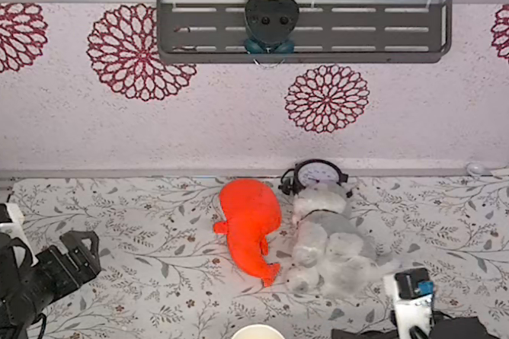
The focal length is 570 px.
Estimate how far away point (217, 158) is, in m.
1.262
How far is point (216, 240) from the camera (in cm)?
112.4
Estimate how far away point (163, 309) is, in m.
1.024
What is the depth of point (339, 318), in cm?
101.3
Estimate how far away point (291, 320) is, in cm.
101.0
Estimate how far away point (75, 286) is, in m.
0.715
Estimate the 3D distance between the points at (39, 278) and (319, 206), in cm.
55.1
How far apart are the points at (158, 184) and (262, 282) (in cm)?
33.3
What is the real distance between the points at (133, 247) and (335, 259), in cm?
39.9
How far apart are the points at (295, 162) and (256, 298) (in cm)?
35.8
